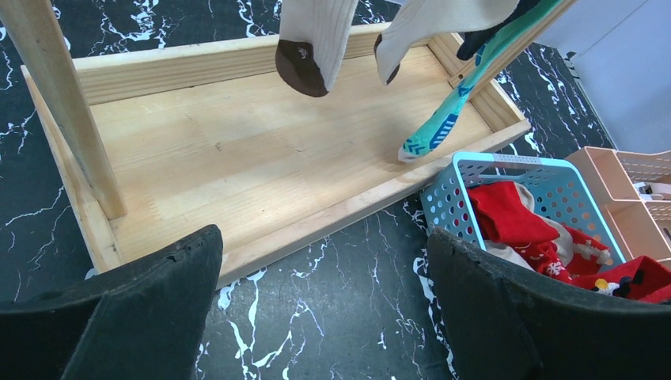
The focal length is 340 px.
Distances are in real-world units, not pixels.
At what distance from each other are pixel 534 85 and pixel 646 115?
0.815 ft

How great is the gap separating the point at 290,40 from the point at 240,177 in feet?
0.510

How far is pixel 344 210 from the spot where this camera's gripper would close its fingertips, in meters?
0.183

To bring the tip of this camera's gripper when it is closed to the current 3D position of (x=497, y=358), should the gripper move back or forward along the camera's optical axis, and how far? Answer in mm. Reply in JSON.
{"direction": "back", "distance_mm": 62}

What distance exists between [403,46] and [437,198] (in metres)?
0.181

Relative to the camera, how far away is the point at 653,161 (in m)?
0.541

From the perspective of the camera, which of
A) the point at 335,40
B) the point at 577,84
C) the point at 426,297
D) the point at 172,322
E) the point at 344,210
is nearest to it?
the point at 172,322

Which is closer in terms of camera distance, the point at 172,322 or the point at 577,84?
the point at 172,322

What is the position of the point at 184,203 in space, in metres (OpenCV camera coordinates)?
(-0.139, 0.010, 0.328)

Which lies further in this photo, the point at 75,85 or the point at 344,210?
the point at 344,210

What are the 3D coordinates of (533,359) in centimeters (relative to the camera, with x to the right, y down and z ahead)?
(4.4, 3.5, 7.2)

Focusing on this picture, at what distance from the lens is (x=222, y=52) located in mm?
371

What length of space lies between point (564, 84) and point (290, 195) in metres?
0.697

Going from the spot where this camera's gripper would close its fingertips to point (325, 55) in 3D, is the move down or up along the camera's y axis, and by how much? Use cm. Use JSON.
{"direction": "up", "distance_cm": 11.0}

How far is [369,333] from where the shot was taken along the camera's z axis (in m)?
0.341

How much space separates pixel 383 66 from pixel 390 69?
1.0 cm

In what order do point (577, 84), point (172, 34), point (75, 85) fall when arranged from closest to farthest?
point (75, 85) < point (172, 34) < point (577, 84)

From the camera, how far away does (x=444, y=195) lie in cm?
38.8

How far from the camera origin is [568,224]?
17.69 inches

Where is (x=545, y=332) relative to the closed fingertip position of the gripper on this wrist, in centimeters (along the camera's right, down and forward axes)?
(4.6, 1.0, -8.1)

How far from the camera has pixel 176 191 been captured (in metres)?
0.331

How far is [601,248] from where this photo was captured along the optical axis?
0.403m

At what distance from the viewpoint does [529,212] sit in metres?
0.408

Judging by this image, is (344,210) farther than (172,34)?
No

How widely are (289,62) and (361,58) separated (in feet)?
0.964

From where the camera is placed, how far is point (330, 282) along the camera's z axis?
1.150 ft

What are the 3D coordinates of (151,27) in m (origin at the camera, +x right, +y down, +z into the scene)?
(-0.218, -0.203, 0.414)
